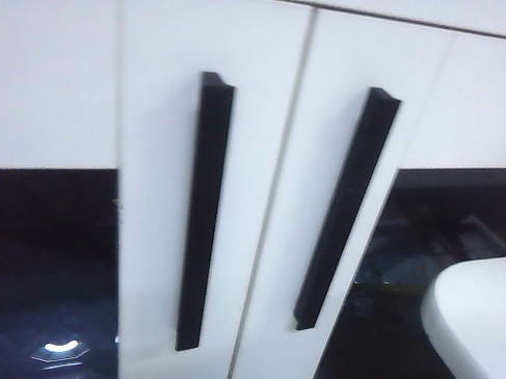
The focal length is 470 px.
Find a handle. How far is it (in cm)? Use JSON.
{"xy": [379, 109], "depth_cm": 20.8}
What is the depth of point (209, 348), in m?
0.289
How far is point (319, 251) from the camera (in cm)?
26.2
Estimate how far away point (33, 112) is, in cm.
16.4
